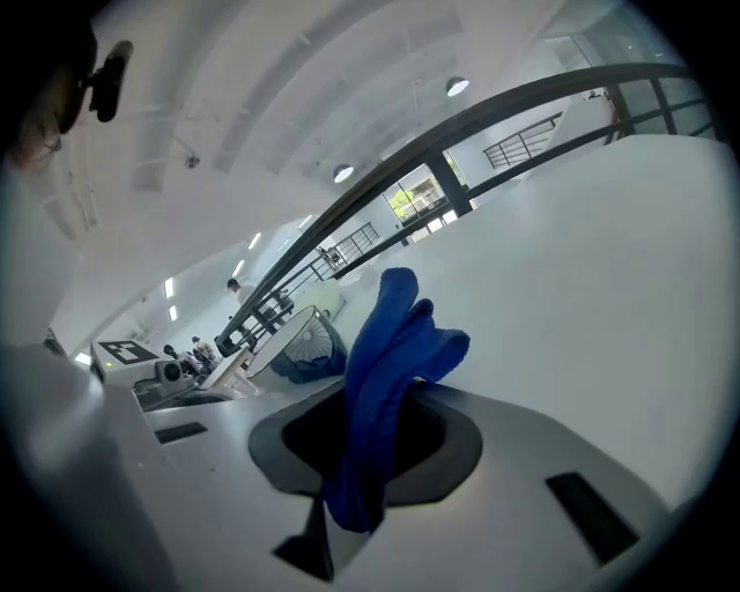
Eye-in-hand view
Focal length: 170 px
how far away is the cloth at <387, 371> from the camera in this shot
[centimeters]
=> 8.5 cm
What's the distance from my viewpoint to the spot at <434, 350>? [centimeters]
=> 8.9 cm
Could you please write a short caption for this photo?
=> A fisheye view from a gripper camera shows a bunched fabric item up close, with a bright indoor space behind it.
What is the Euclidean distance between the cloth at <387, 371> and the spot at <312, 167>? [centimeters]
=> 557.7 cm
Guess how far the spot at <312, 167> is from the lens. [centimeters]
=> 406.9 cm
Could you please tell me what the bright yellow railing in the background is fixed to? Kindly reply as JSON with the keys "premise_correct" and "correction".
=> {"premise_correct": false, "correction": "The railing in the background is dark, not bright yellow, and it runs along the top of a white wall or surface."}
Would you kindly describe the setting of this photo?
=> It is a large, bright indoor space with a high white ceiling, hanging lamps and people in the background.
